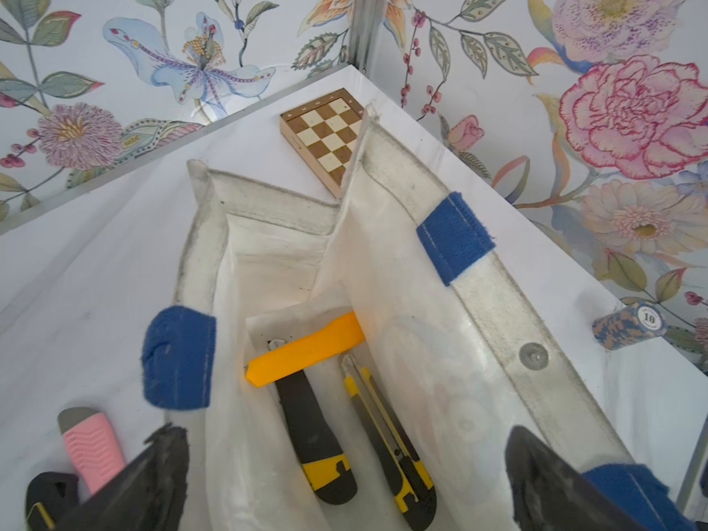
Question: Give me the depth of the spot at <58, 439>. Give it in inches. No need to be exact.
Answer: 12 inches

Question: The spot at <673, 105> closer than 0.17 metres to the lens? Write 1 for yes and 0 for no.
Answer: 0

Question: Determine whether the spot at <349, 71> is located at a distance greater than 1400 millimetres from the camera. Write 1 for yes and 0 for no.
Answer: 0

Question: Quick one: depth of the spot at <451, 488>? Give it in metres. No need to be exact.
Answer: 0.22 metres

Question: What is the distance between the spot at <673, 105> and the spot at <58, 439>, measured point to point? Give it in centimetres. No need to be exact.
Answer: 70 centimetres

